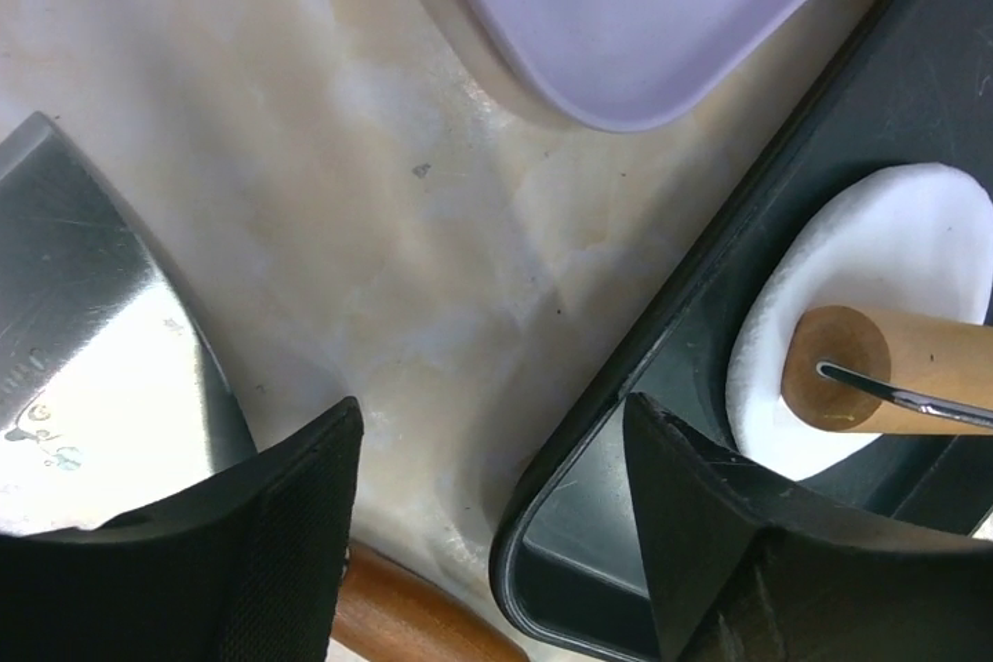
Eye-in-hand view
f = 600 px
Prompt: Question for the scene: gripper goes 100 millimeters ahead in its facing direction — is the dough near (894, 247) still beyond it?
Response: No

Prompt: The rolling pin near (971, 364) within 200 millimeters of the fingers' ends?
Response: Yes

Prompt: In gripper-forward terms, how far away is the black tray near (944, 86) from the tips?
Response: 111 millimeters

